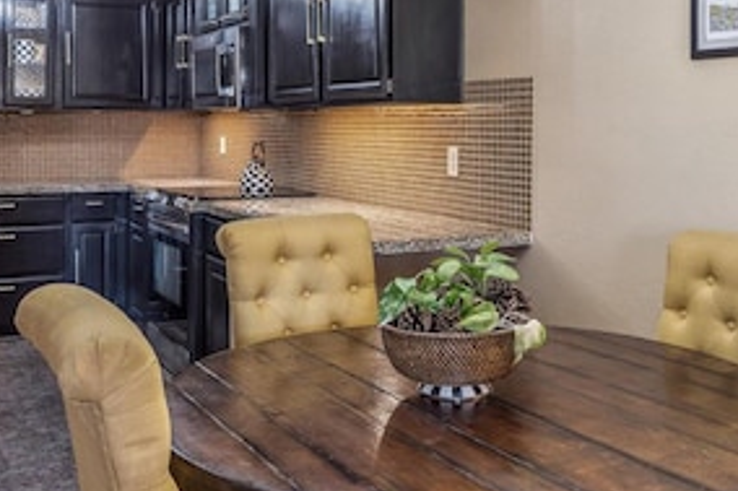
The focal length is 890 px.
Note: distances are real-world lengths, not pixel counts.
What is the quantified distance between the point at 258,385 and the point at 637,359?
0.85 meters

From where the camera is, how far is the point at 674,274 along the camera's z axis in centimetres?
229

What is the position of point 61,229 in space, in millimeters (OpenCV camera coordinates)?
(-1897, -111, 5552)

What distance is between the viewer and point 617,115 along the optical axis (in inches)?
110

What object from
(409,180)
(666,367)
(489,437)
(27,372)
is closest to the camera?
(489,437)

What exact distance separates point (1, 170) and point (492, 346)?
511 cm

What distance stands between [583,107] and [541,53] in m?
0.29

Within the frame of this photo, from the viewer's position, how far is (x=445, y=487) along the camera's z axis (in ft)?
4.38

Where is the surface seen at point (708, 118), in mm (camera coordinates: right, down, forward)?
(956, -362, 2486)

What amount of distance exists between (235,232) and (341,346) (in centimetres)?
46

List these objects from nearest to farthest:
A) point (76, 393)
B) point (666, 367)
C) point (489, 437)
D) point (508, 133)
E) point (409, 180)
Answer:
1. point (76, 393)
2. point (489, 437)
3. point (666, 367)
4. point (508, 133)
5. point (409, 180)

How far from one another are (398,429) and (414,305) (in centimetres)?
24

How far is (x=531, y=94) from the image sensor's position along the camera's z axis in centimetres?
317

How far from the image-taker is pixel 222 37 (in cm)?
464

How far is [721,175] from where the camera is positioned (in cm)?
246

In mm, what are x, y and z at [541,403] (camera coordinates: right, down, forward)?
(324, 290, 1722)

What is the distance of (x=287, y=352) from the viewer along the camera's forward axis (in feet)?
6.86

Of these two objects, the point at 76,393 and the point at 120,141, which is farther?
the point at 120,141

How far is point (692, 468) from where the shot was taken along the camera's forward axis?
139 centimetres

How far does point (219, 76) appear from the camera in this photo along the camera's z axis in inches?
185

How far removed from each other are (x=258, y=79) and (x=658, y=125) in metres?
2.15

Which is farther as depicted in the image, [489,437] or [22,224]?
[22,224]

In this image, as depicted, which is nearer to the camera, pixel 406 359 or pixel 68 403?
pixel 68 403
